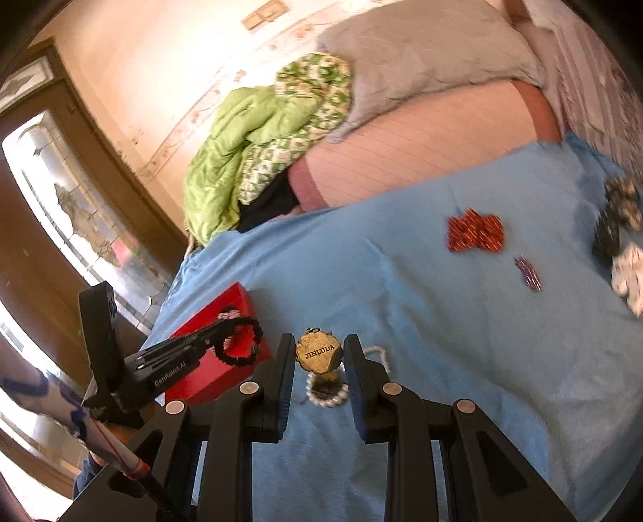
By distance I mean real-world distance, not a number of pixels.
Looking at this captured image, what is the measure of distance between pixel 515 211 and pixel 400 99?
37.8 centimetres

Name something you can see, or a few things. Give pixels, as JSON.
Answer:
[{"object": "tray", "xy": [217, 369]}, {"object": "bracelet", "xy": [240, 342]}]

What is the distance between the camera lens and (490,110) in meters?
0.376

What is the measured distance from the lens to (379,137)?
1.729ft

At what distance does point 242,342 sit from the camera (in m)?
0.428

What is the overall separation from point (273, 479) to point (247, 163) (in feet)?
2.713

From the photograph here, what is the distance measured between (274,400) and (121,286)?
4.167 feet

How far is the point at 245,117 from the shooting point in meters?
0.620

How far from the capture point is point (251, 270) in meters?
0.621

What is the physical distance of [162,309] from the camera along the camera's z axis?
2.509 feet

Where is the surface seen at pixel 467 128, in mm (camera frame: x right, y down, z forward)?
(356, -353, 426)

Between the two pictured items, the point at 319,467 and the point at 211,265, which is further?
the point at 211,265

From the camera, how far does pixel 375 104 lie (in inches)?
18.62

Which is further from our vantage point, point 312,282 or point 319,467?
point 312,282

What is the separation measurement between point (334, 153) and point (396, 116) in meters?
0.196

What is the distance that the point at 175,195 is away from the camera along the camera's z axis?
3.923 feet

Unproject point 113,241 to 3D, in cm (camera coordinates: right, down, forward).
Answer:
(-101.5, -17.6, 90.7)

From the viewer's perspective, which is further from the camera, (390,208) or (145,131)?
(145,131)
